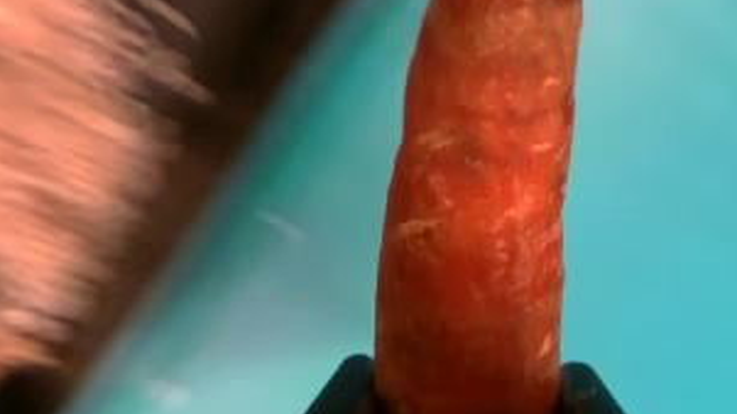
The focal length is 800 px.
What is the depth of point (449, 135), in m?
0.083
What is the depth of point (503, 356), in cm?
8.1
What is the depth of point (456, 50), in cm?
8.3
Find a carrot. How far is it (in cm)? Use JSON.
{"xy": [468, 351], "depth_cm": 8.0}
